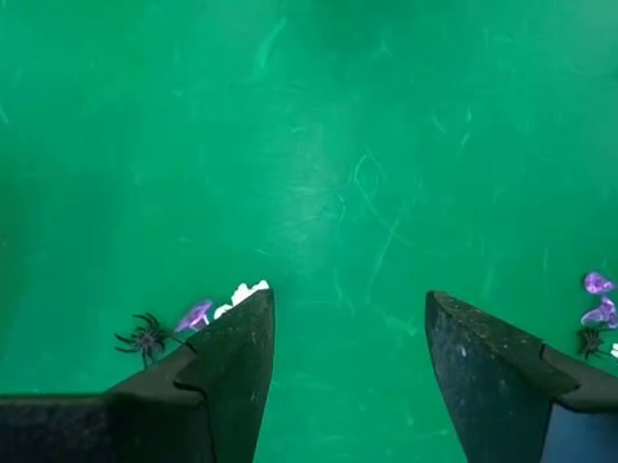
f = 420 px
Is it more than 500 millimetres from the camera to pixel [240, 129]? Nope
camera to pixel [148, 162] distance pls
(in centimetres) Approx. 22.6 centimetres
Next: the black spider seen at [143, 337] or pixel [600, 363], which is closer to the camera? The black spider seen at [143, 337]
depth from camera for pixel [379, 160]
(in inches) Approx. 10.1 inches
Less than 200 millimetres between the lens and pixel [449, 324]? Yep
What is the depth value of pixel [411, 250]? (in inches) Approx. 10.4 inches
